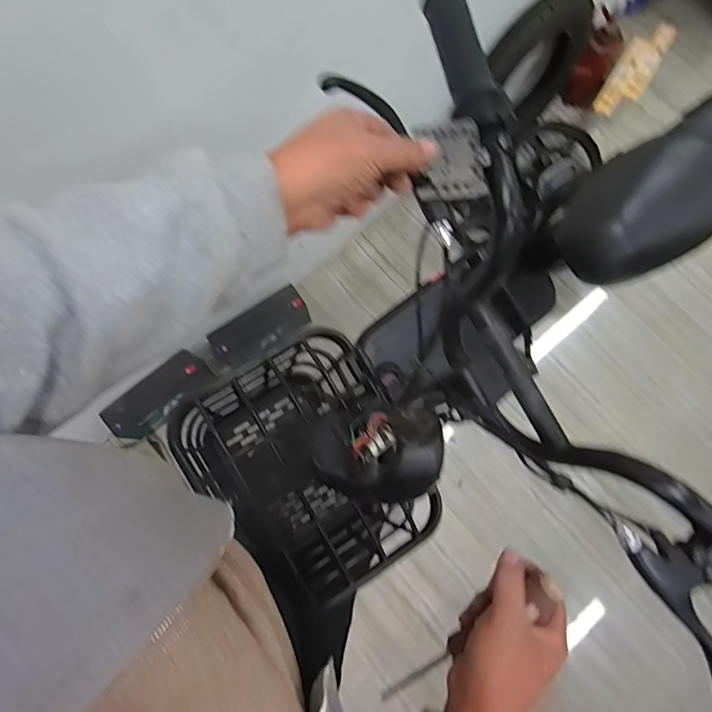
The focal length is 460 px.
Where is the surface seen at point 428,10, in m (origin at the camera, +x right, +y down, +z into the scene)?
(0.058, -0.277, 0.372)

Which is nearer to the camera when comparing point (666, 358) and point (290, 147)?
point (290, 147)

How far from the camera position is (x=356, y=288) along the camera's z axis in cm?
141.2

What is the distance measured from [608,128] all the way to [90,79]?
1.497m

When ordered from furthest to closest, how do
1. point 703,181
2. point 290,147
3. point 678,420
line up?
point 678,420 > point 703,181 > point 290,147

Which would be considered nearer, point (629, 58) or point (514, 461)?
point (514, 461)

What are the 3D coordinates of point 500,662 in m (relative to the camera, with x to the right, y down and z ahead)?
(0.103, 0.219, 0.331)

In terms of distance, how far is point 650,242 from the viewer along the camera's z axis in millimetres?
760

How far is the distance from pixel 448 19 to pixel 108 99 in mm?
481

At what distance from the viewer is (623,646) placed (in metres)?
1.578

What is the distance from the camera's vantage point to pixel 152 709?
0.191m

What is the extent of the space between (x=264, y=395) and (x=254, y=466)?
0.382ft

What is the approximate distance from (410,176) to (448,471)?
1100 mm

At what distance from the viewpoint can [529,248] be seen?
3.295 ft

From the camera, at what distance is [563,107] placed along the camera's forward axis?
150.1 centimetres

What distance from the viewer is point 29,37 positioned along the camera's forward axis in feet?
1.597

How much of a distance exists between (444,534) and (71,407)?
46.22 inches

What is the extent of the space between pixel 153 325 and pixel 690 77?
2048mm

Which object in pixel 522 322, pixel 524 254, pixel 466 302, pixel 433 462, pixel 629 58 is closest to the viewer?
pixel 466 302

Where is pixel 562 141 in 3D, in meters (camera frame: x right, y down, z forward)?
(0.639, -0.665, 1.440)

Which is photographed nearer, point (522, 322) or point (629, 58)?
point (522, 322)

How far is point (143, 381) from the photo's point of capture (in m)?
1.140

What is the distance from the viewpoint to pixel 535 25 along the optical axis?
104.8cm
